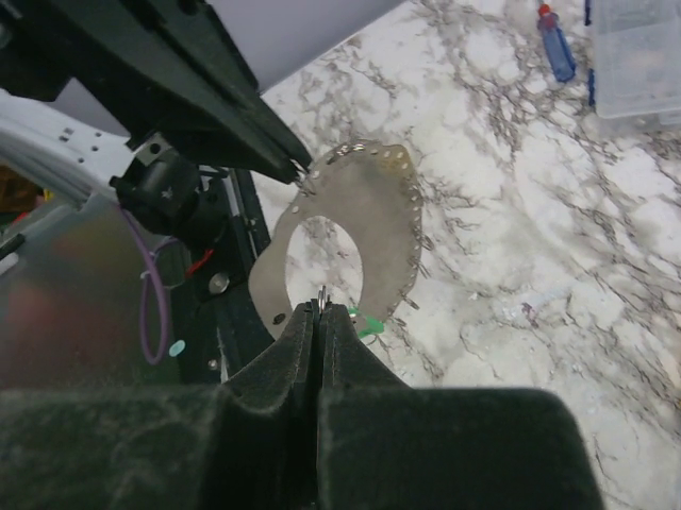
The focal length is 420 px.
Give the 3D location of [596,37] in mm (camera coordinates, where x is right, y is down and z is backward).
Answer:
(254, -222, -414)

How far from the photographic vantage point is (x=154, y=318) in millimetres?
541

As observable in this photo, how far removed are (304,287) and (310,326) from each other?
1.174ft

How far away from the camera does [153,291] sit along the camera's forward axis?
0.559m

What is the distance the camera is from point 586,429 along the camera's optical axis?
1.004ft

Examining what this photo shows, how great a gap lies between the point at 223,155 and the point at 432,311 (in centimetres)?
26.0

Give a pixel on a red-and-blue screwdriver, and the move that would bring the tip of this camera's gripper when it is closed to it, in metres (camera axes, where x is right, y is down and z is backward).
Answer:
[555,48], offset (0.242, -0.254, -0.310)

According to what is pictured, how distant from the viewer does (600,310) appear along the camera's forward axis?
33.8 cm

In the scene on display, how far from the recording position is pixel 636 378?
0.307 metres

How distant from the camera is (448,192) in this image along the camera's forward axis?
44.9cm

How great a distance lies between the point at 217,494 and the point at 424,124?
518mm

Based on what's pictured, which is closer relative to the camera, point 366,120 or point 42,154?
point 42,154

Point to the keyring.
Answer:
(372, 228)

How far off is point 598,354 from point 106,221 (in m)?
0.718

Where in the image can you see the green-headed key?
[369,323]

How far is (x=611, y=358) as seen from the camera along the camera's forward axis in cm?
31.9

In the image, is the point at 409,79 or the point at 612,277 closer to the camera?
the point at 612,277

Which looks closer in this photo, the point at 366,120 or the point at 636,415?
the point at 636,415

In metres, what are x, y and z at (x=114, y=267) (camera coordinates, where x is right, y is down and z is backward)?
(-0.348, 0.014, -0.629)

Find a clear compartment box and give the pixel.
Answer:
[637, 53]

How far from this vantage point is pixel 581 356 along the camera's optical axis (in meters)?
0.328
